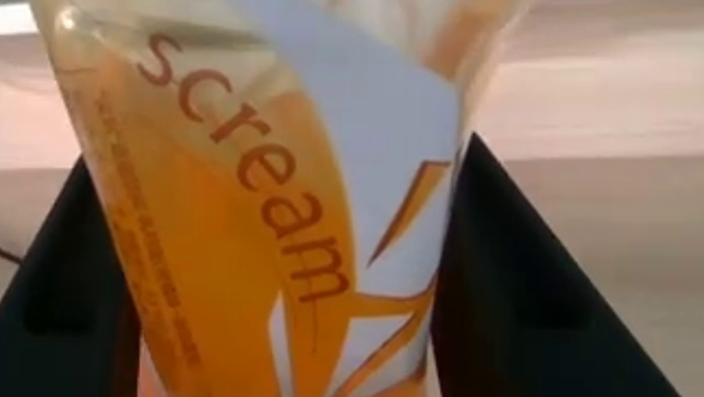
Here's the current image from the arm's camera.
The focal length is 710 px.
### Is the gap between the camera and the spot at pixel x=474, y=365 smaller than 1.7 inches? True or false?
False.

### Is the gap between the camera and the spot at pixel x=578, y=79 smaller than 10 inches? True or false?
False.

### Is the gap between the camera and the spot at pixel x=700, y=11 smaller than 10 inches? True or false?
False.

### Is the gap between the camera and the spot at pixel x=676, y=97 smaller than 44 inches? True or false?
True.

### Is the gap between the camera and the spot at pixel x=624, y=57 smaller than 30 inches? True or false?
True.

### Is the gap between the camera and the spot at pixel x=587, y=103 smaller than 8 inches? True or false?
False.

